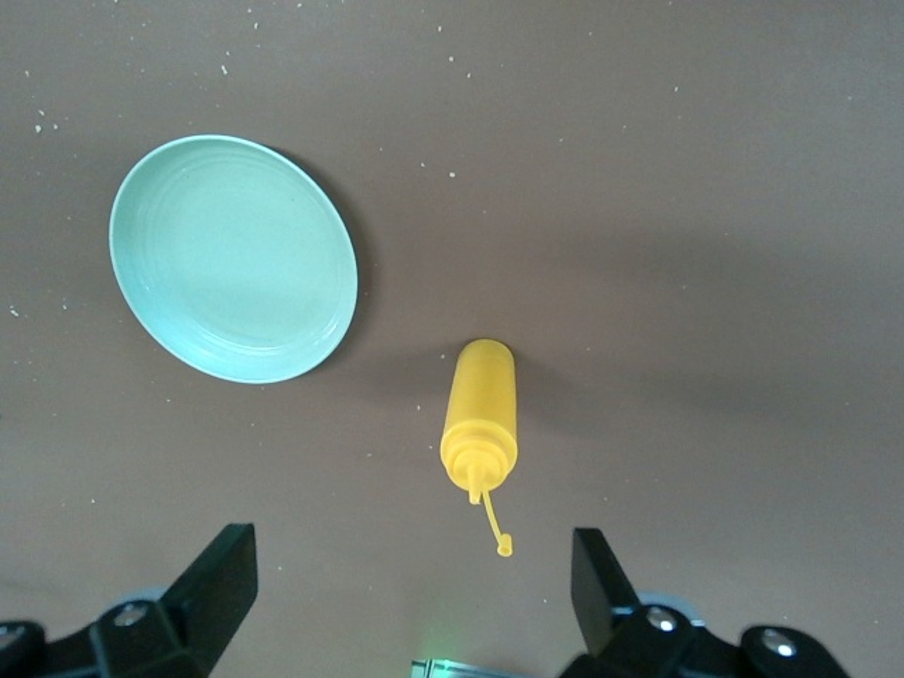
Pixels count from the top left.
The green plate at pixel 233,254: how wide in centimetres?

Best guess: 20.0 cm.

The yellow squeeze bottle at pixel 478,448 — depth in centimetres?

Approximately 32.4 cm.

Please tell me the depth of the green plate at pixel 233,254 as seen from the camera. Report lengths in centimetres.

Its depth is about 44.7 cm.

